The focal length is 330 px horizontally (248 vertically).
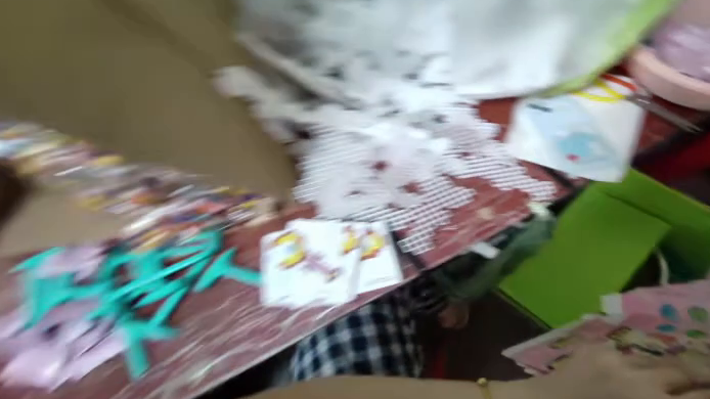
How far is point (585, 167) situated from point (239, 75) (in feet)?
1.42

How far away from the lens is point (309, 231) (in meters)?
0.43

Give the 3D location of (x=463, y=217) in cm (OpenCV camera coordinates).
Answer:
(12.8, 3.2, 38.6)

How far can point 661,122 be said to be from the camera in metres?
0.31

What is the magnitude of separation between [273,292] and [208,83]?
1.012ft

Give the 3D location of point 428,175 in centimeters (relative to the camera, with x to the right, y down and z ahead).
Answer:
(8.8, -3.7, 39.7)

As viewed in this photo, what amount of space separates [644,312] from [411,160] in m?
0.36

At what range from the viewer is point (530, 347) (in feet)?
1.10

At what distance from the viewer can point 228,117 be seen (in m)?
0.41

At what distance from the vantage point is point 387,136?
16.05 inches

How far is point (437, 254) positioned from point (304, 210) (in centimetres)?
18.0

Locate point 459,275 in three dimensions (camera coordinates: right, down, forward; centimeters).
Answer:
(18.8, 18.3, 60.1)

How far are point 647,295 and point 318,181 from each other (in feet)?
1.45

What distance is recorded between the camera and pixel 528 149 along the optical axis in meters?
0.36

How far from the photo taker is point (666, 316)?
1.003 ft

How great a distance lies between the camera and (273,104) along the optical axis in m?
0.43

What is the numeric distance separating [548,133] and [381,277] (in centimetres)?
30.2

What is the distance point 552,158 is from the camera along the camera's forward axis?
0.35 m
